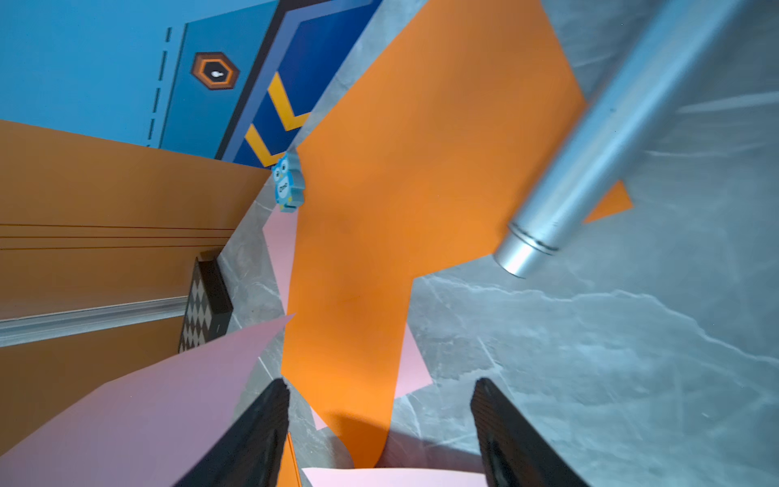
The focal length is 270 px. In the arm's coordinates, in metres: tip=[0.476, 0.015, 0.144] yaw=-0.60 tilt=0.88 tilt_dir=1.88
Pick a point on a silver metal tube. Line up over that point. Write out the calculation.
Silver metal tube: at (589, 147)
Spot straight below the gripper: (513, 321)
Error right in the picture ≈ 0.047 m
Error up in the picture ≈ 0.095 m
Picture right, in the arm's axes = (cos(yaw), sin(yaw)) = (cos(-0.60), sin(-0.60)) = (0.825, -0.565)
Picture up, in the arm's axes = (-sin(yaw), cos(yaw)) = (0.565, 0.825)
Move = error right × picture right + error up × picture up = 0.047 × (0.825, -0.565) + 0.095 × (0.565, 0.825) = (0.092, 0.052) m
Goal = tip + move = (0.476, 0.015) + (0.092, 0.052) = (0.568, 0.067) m
Length of the move = √(0.092² + 0.052²) = 0.106 m
Lined up already (within 0.02 m)? 0.106 ≥ 0.02, so no
